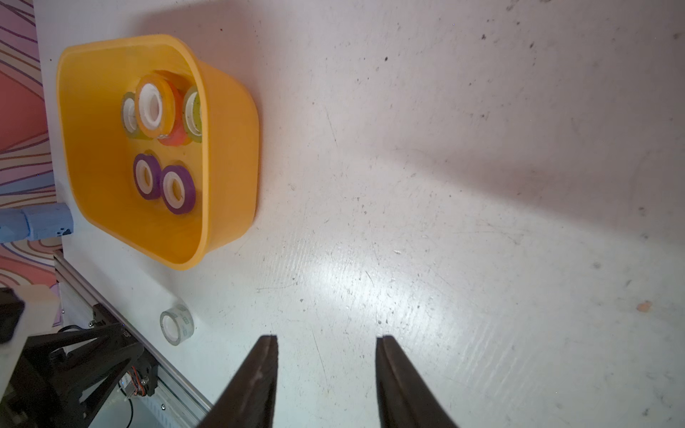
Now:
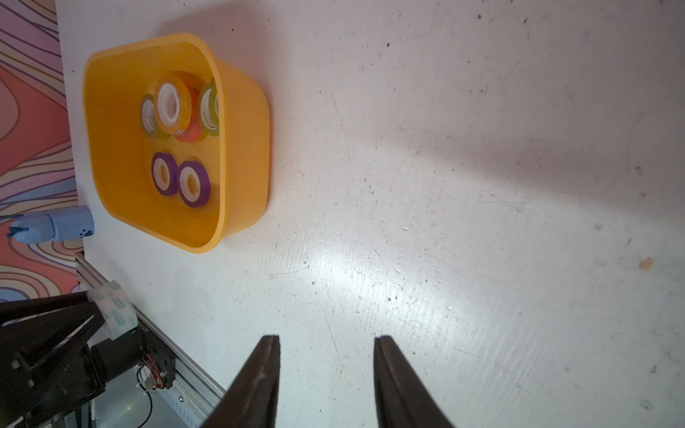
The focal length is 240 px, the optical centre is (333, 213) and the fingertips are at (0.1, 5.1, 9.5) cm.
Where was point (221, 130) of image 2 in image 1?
[204, 138]
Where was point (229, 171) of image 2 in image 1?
[212, 181]
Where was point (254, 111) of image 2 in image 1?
[240, 119]
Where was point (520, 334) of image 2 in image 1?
[512, 368]
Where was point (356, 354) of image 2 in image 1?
[344, 375]
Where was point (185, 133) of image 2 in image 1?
[168, 137]
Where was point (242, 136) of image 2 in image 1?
[227, 148]
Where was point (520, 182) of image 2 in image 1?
[519, 213]
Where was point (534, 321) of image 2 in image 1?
[527, 355]
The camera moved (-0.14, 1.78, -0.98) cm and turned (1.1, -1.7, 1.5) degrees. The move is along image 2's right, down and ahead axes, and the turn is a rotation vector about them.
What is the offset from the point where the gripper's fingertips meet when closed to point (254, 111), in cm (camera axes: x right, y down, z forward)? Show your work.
Same point in image 1: (240, 119)
Lens distortion: small, but non-square pixels can throw off triangulation
Depth ~ 20.2 cm
Right of the camera ~ -6.6 cm
Down from the camera ~ -8.0 cm
From the fingertips = (right, down, depth) - fingertips = (-6.6, -8.0, 20.2) - (0.1, 5.1, 9.5) = (-6.7, -13.1, 10.7) cm
Between the fingers? no
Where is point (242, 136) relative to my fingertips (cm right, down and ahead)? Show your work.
Same point in image 1: (227, 148)
Lens distortion: small
With the camera's turn undone = (227, 148) rotated by (-1.1, 1.7, -1.5) degrees = (234, 156)
Parallax in y = 156 - 136 = 20 px
Pixels from centre = 156 - 213 = -57 px
Depth = (focal length * move down - pixels from centre * move ahead) / parallax = (240 * 1.78 - (-57) * (-0.98)) / 20 = (427.2 - 55.86) / 20 = 371.34 / 20 = 18.6 cm
Right of the camera ~ -7.0 cm
Down from the camera ~ -5.6 cm
From the fingertips = (right, down, depth) - fingertips = (-7.0, -5.6, 18.6) - (0.1, 5.1, 9.5) = (-7.1, -10.7, 9.1) cm
Between the fingers? no
